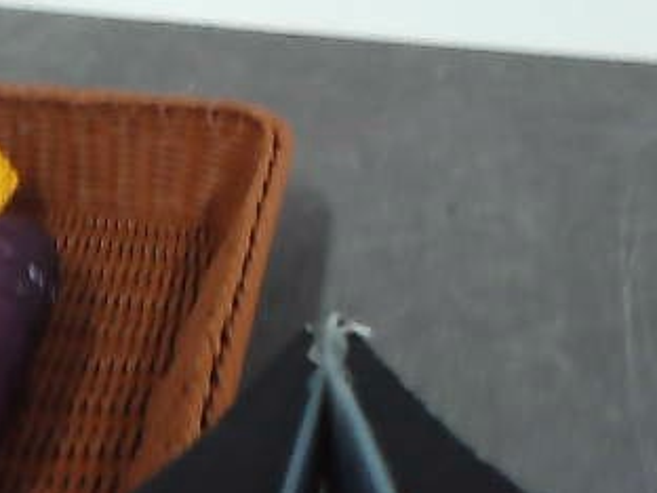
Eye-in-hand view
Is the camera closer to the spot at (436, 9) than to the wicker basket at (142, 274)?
No
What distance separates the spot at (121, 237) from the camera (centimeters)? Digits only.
45.3
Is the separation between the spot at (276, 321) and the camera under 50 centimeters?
Yes
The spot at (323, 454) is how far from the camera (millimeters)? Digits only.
118
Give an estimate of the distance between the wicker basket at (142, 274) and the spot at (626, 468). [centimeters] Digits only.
21.8
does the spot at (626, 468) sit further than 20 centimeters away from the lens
Yes
